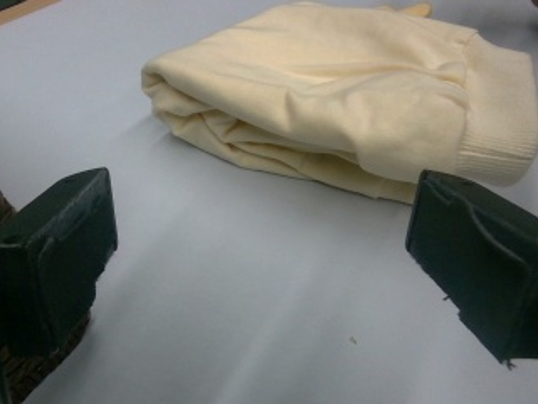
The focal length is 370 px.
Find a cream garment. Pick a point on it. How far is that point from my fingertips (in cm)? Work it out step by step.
Where the fingertips would meet: pixel (269, 208), depth ~ 11.2 cm
Cream garment: pixel (347, 96), depth ~ 16.7 cm
Ahead = object depth - fingertip depth = 16.7 - 11.2 = 5.5 cm
Right of the fingertips ~ 4.1 cm
Down from the fingertips ~ -5.0 cm
Distance = sqrt(ahead**2 + right**2 + down**2) = sqrt(5.5**2 + 4.1**2 + (-5.0)**2) = 8.5 cm
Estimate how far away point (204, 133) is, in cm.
21.9
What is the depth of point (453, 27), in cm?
20.8
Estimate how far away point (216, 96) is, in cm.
19.0
